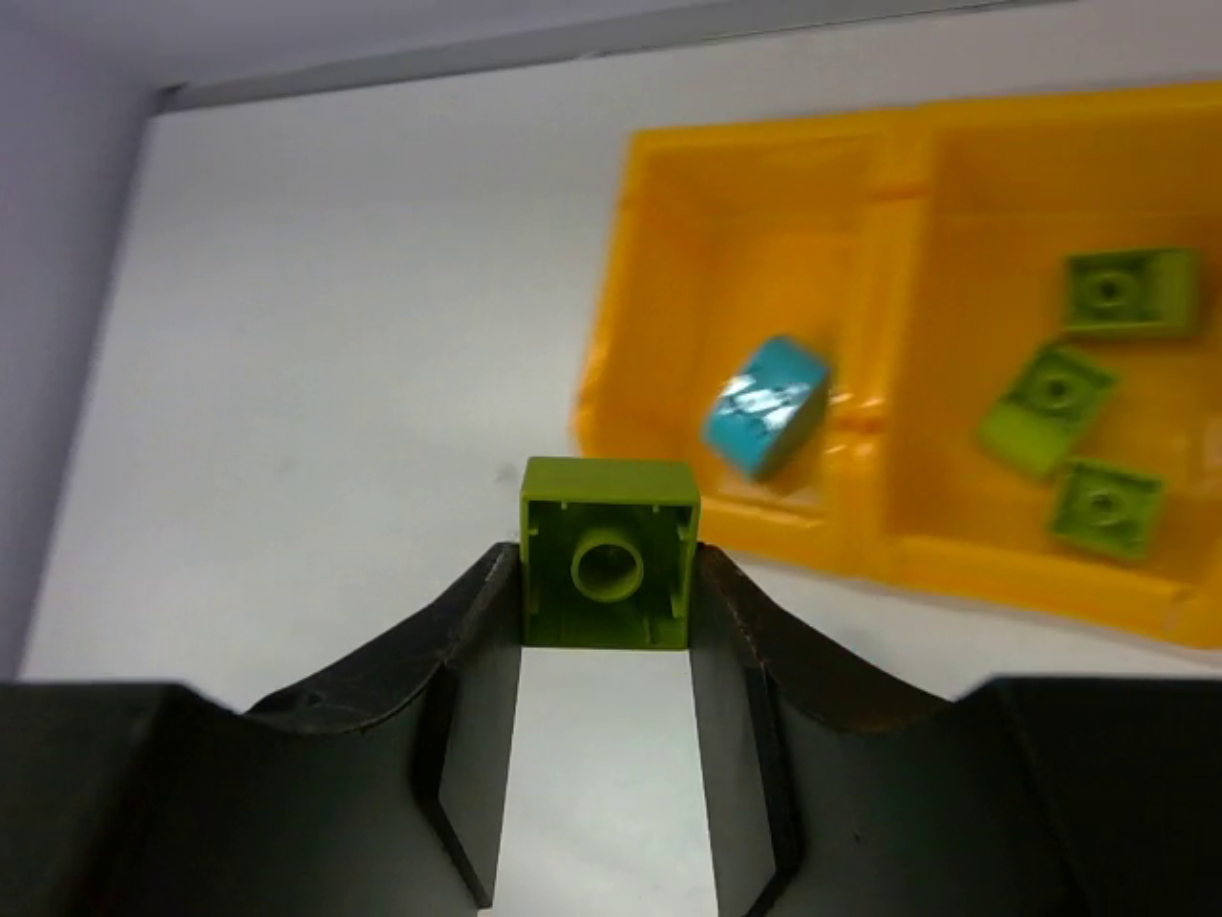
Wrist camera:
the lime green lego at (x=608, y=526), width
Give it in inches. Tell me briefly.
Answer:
Close to 1.2 inches.
